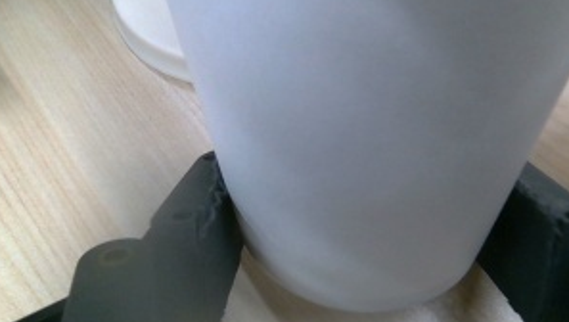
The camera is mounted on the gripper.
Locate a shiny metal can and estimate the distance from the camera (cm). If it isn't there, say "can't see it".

can't see it

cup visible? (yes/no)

Yes

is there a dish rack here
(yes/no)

No

